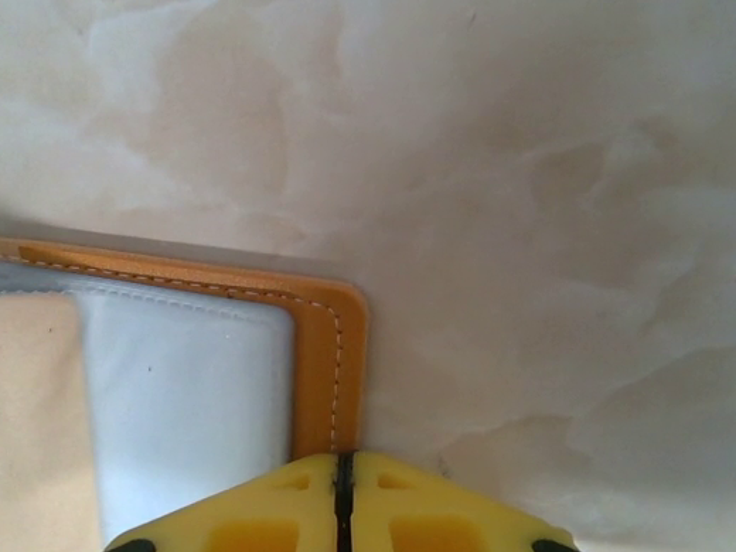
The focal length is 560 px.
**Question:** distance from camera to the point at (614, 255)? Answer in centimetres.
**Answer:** Close to 7.7 centimetres.

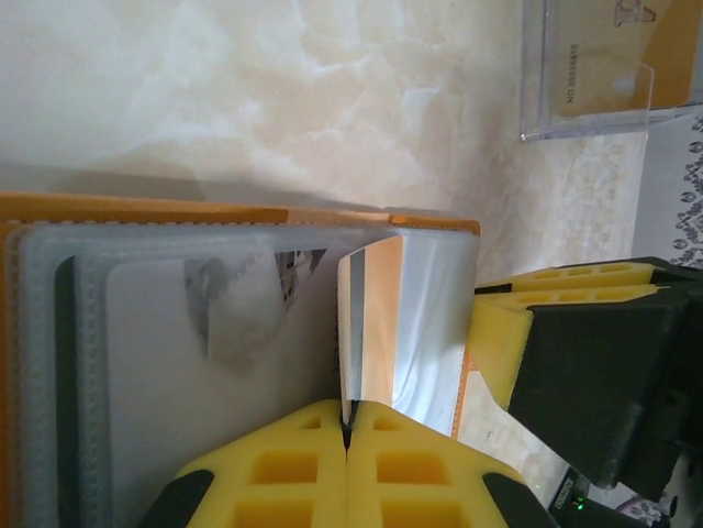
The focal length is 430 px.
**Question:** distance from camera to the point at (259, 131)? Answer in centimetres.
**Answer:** Close to 8.8 centimetres.

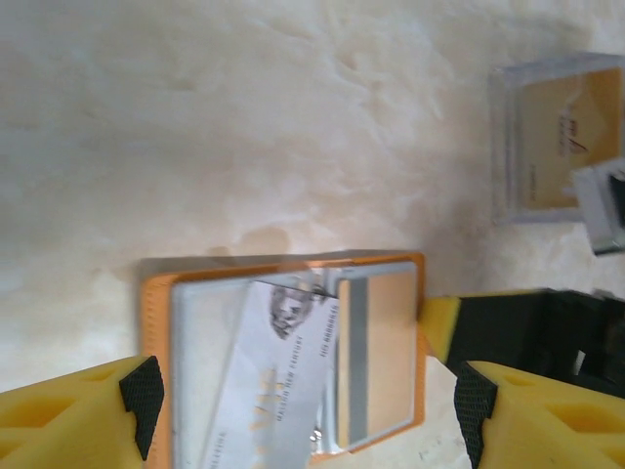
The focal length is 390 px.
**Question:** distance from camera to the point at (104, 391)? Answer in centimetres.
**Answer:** Close to 7.2 centimetres.

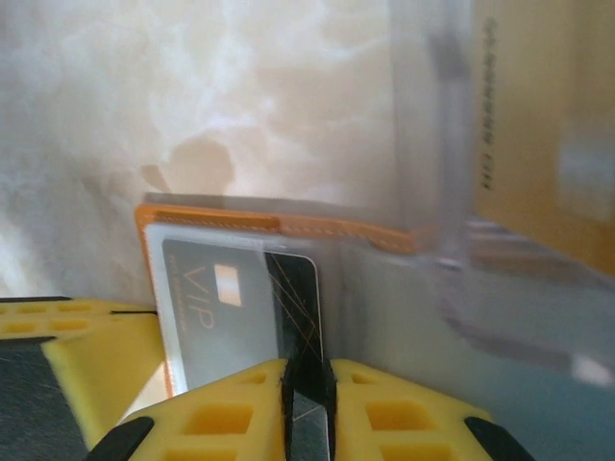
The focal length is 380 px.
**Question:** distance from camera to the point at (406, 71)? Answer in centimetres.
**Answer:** Close to 7.5 centimetres.

